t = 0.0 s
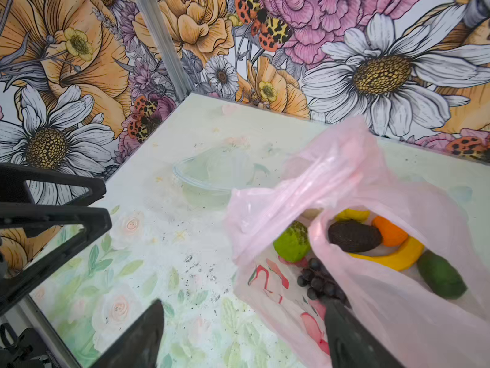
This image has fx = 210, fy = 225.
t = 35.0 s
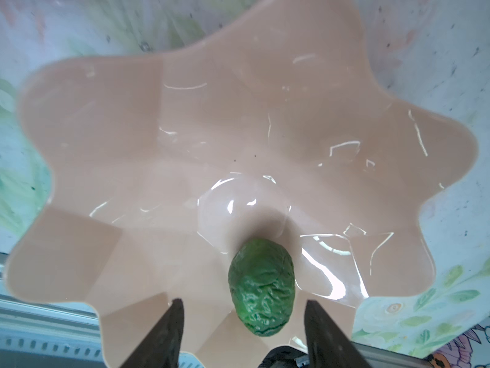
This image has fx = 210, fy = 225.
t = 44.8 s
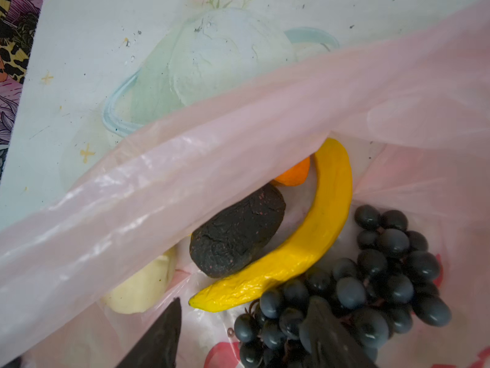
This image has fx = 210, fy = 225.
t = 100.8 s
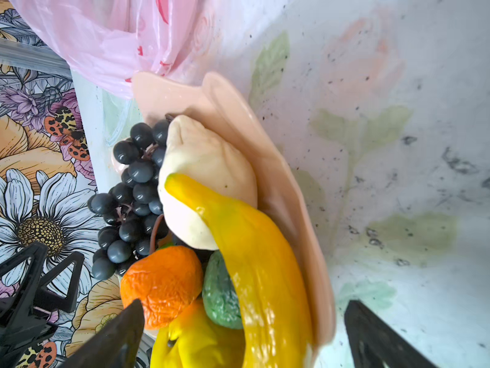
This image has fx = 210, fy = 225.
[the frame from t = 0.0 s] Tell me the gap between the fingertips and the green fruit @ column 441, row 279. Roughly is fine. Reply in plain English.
Straight-line range from the fingertips to the green fruit @ column 441, row 279: 378mm.
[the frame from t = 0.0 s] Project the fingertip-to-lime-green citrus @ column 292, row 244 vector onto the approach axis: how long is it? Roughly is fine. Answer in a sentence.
The lime-green citrus @ column 292, row 244 lies ahead of the gripper tips, along the gripper axis, by 226mm.
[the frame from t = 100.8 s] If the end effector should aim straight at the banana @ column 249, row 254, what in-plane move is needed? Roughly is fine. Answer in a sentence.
In the plane perpendicular to the gripper's axis, the tool must move to align with the banana @ column 249, row 254 by 3mm to the right and 25mm up.
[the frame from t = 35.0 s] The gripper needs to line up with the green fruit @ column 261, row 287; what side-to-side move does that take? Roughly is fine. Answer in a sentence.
To line the gripper up with the green fruit @ column 261, row 287, it needs to move 12mm to the right.
